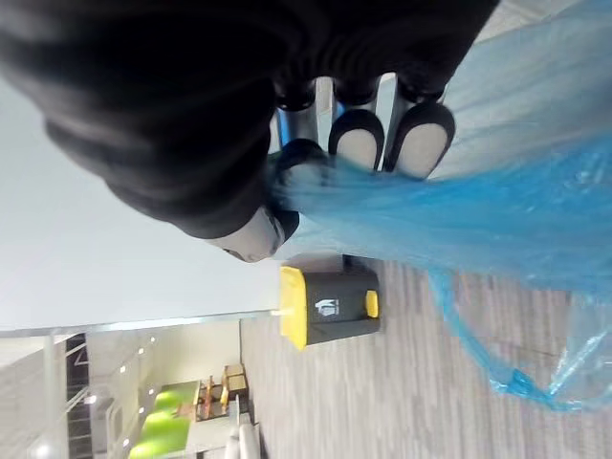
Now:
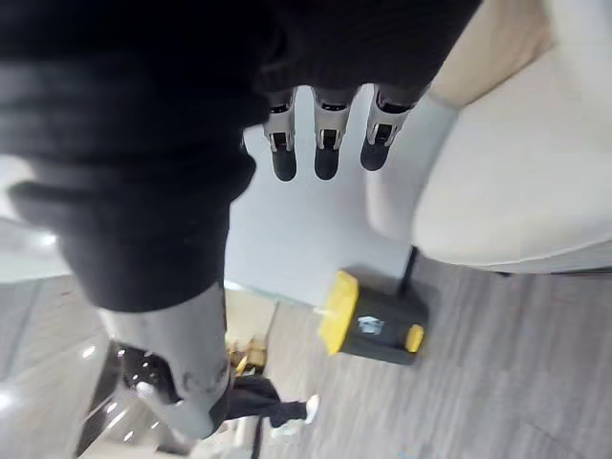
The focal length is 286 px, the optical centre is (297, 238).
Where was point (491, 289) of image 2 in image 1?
hidden
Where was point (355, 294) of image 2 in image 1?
[302, 282]
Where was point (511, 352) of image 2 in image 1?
[456, 283]
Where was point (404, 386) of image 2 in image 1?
[379, 352]
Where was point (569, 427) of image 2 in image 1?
[528, 331]
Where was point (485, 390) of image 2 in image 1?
[447, 326]
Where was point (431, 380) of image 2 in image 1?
[399, 336]
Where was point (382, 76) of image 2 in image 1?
on the gripper
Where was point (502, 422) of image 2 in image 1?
[471, 349]
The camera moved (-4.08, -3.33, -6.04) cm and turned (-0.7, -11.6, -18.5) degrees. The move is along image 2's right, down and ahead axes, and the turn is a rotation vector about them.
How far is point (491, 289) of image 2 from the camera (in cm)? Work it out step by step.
In image 1: hidden, so can't triangulate
Depth ≈ 102.6 cm
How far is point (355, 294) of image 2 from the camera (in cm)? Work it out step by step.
In image 1: (302, 282)
Lens distortion: small
Without the rotation = (302, 282) rotated by (0.7, 11.6, 18.5) degrees = (346, 288)
Shift in x = 346 − 355 = -9 px, too small to triangulate
Depth ≈ 126.8 cm
